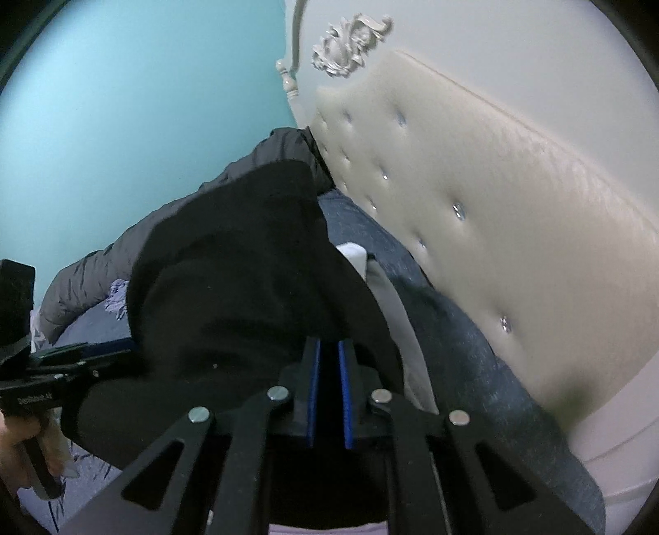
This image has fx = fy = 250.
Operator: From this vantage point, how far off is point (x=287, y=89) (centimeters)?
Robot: 85.2 centimeters
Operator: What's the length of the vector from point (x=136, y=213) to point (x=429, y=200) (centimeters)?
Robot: 134.1 centimeters
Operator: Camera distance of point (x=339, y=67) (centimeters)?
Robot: 34.9 centimeters
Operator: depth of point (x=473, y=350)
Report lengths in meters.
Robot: 0.263 meters
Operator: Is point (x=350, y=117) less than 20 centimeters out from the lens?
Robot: No
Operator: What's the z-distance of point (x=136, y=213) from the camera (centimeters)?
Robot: 97.9 centimeters
